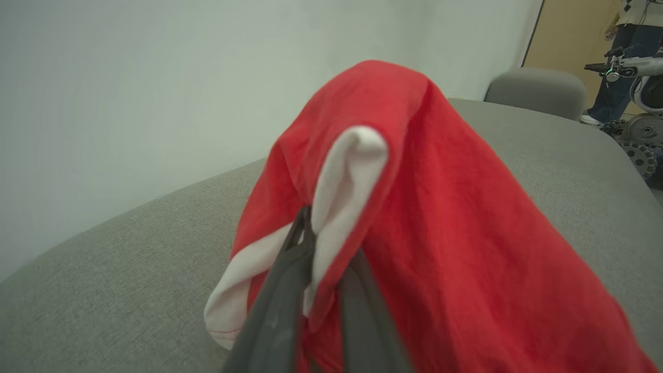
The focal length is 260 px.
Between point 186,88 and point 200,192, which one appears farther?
point 186,88

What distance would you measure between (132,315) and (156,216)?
96 mm

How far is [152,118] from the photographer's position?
0.30 m

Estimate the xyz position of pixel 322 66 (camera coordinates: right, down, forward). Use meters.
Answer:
(-0.019, -0.243, 0.444)

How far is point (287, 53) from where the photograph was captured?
390 mm

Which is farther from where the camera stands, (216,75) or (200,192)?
(216,75)

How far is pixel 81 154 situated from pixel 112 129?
0.136ft

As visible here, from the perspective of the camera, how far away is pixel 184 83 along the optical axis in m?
0.31

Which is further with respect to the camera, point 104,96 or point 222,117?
point 222,117

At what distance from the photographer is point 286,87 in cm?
41.3

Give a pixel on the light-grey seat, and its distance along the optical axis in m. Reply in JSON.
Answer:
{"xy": [130, 270], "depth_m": 0.164}

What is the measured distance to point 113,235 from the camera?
0.627 feet

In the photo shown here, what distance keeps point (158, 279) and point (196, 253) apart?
3.0 cm

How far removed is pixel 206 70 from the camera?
0.32m

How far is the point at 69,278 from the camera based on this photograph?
0.516ft

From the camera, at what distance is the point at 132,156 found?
0.30 m

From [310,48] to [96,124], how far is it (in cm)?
31.5

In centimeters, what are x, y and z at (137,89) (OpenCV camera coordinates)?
(-21.9, -12.8, 27.6)
